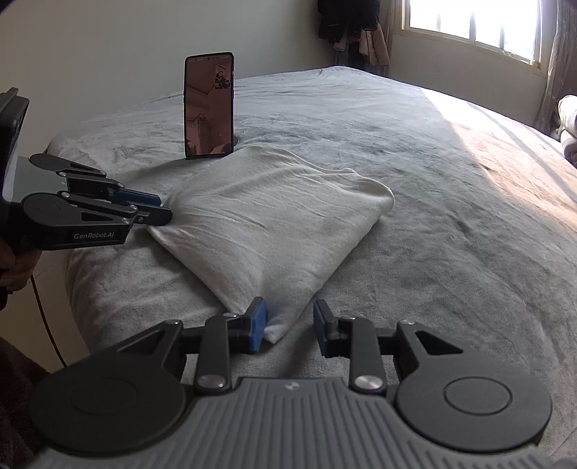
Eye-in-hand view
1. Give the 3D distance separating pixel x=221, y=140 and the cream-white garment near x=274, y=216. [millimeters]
About 220 mm, straight-line.
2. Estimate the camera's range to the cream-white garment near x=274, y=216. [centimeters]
About 22 cm.
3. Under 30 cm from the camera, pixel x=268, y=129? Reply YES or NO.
NO
